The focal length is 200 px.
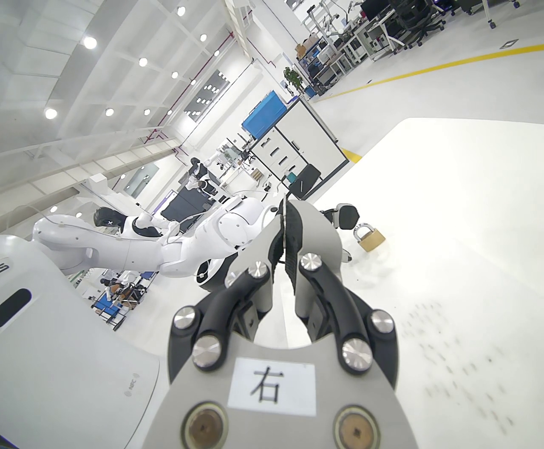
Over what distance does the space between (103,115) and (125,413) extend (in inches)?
219.14

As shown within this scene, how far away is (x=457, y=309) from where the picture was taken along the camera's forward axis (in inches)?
9.34

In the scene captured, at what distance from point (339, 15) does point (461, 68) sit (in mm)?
4745

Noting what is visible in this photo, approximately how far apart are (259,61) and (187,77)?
206.3 cm

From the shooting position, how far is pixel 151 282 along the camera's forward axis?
16.889ft

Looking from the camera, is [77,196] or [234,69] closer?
[77,196]

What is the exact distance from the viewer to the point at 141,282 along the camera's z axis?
4940 millimetres

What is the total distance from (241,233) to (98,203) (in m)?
5.545

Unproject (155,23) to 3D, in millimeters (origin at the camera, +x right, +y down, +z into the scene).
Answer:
(-2292, -3503, 3394)

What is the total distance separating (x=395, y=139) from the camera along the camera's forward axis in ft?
1.901

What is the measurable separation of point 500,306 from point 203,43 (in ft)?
22.258

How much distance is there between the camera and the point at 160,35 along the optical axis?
369.8 centimetres

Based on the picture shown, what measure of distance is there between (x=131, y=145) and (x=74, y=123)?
191.4 centimetres

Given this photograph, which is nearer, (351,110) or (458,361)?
(458,361)

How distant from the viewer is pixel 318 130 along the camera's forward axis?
2.139m

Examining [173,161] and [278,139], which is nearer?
[278,139]

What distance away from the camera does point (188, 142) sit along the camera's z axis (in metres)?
5.816

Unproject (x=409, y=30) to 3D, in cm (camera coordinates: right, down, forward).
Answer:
(217.2, -307.5, 320.5)

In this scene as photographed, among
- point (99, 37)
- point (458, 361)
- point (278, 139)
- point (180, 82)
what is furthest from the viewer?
point (180, 82)

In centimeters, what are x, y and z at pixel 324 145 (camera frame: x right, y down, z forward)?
(50.0, -74.5, 221.9)

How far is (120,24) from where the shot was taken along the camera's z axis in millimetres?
2802

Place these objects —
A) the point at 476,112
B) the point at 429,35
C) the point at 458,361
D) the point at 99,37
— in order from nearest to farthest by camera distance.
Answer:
the point at 458,361 → the point at 476,112 → the point at 99,37 → the point at 429,35

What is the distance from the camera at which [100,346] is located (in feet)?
1.077
